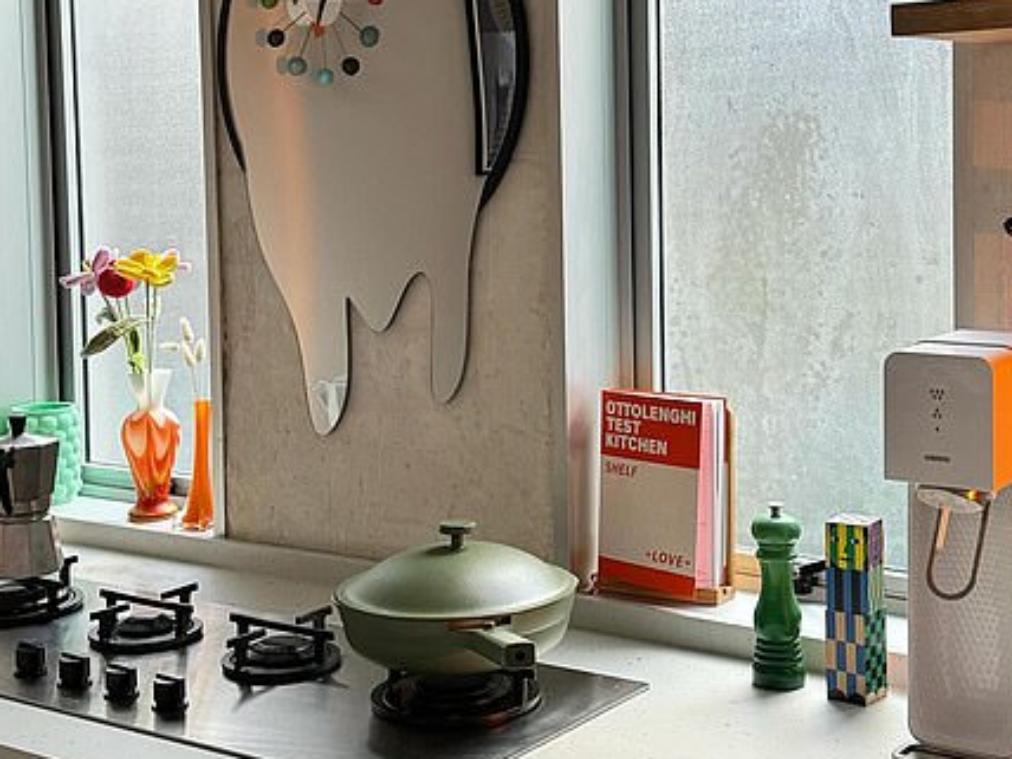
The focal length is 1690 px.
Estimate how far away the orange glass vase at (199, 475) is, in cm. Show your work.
Opposite edges: (197, 398), (197, 532)
Real span: about 22.6 cm
Apparent span = 532 - 398 = 134 px
Depth = focal length * real span / apparent span = 1690 * 22.6 / 134 = 285.0 cm
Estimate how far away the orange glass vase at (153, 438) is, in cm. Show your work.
Opposite edges: (150, 370), (150, 523)
Real span: about 26.6 cm
Apparent span = 523 - 370 = 153 px
Depth = focal length * real span / apparent span = 1690 * 26.6 / 153 = 293.8 cm
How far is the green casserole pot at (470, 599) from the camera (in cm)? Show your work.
Opposite edges: (333, 599), (575, 599)
Real span: about 27.6 cm
Apparent span = 575 - 333 = 242 px
Depth = focal length * real span / apparent span = 1690 * 27.6 / 242 = 192.7 cm
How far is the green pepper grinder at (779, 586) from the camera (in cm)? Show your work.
Opposite edges: (778, 505), (778, 692)
Real span: about 23.1 cm
Apparent span = 692 - 505 = 187 px
Depth = focal length * real span / apparent span = 1690 * 23.1 / 187 = 208.8 cm
